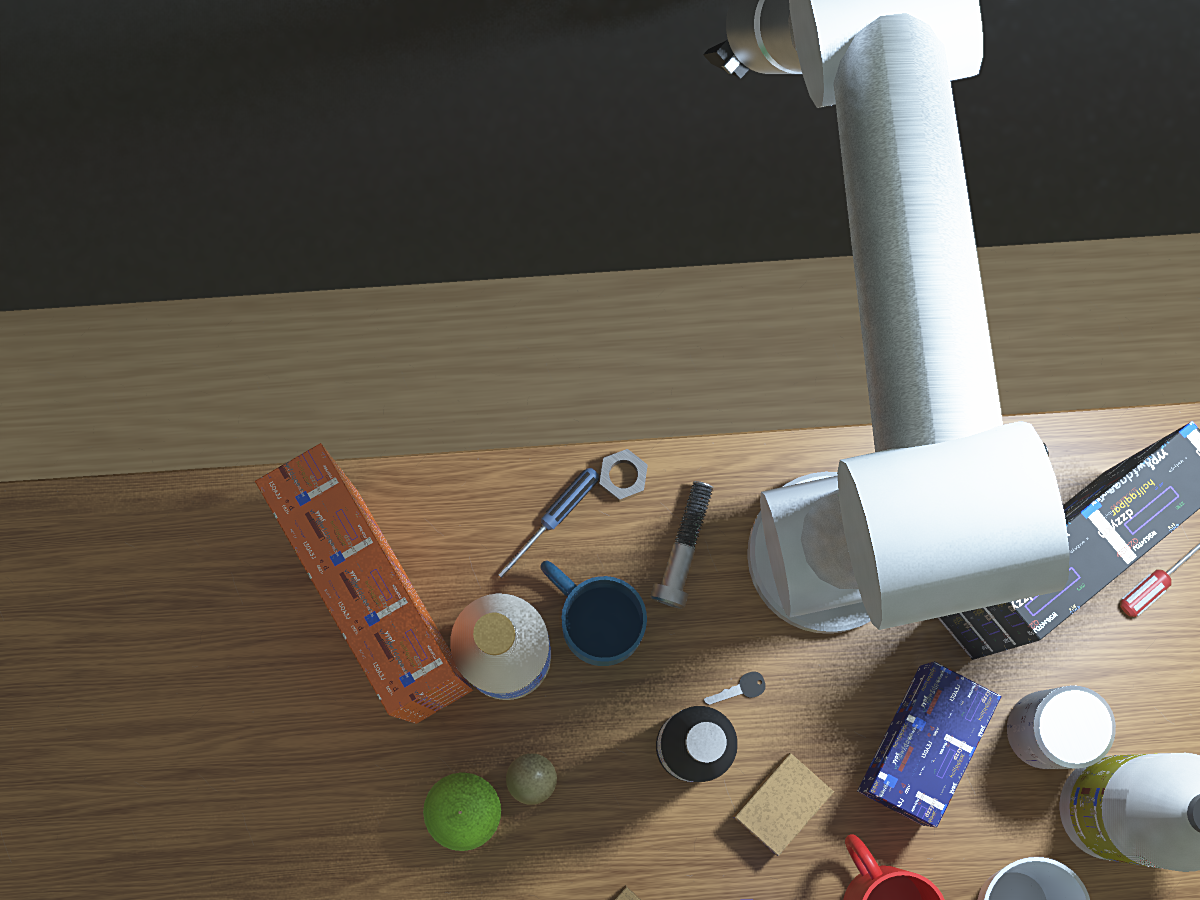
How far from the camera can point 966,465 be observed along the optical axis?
130.4 centimetres

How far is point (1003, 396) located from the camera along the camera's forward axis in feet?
9.495

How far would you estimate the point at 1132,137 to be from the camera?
2437 mm

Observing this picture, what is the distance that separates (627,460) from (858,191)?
0.515m

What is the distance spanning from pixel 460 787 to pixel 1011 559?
69.0 cm

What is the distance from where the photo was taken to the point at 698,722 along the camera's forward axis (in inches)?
68.40

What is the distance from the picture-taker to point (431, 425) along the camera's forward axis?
9.452 ft

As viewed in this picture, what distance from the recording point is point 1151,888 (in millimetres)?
1897

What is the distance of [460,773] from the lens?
73.54 inches

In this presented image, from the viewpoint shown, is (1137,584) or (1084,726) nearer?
(1084,726)

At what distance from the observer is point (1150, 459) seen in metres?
1.660

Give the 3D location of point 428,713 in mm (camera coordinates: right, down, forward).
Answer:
(-143, 219, 1869)

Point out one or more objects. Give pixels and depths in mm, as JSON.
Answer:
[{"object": "key", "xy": [743, 687], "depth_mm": 1914}, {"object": "box", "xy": [1097, 541], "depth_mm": 1651}]

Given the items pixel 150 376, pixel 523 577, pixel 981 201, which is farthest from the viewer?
pixel 150 376

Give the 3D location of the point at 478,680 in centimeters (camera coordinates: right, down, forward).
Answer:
(-9.3, 17.7, 172.0)

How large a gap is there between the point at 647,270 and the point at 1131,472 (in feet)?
4.336

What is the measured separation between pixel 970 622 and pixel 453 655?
1.386 ft

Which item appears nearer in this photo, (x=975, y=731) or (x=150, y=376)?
(x=975, y=731)
